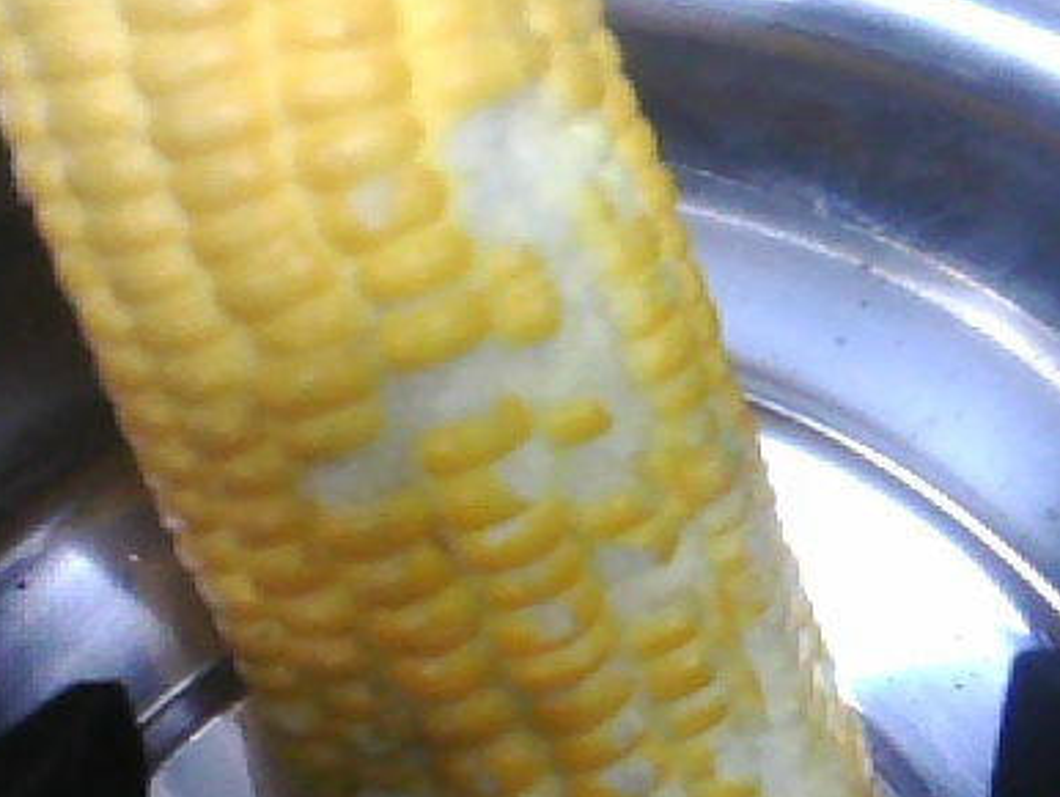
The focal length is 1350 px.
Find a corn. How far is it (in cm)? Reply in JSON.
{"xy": [344, 182], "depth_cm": 8.4}
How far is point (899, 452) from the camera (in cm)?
16.5
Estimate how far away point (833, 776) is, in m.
0.105
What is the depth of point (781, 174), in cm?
14.1
